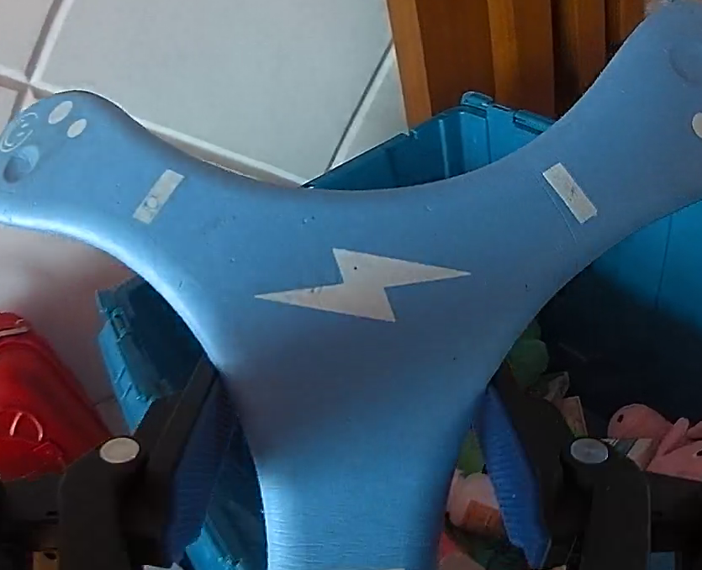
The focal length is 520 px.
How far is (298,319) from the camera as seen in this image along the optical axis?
0.104 metres

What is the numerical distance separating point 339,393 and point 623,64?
0.110m

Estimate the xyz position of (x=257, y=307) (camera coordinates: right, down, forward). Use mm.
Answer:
(-19, 5, 105)

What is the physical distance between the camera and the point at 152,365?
1.035 feet

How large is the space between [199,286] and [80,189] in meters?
0.048

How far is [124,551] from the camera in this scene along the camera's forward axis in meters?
0.060

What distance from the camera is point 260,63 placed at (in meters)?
0.581

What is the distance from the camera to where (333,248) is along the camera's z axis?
0.354 ft

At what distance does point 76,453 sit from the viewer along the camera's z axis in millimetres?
506

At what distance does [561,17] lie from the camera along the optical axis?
2.077 ft

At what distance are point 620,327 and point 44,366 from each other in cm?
58.3

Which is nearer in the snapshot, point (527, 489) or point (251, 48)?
point (527, 489)

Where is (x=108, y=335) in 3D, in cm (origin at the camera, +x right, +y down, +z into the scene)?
(-17.2, 4.0, 34.1)

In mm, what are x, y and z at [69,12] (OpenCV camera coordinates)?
(-299, -277, 429)

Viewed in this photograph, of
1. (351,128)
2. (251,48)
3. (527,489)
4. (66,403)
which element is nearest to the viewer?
(527,489)

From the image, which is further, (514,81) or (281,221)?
(514,81)

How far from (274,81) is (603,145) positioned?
0.562 metres

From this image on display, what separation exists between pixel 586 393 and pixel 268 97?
51.9cm

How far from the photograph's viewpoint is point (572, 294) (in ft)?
1.597

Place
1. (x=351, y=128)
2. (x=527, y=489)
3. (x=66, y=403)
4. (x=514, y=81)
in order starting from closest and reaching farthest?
(x=527, y=489), (x=66, y=403), (x=514, y=81), (x=351, y=128)

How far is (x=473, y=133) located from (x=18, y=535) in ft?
1.649

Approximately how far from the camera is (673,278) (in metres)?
0.370

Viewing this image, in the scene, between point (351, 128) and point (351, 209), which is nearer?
point (351, 209)
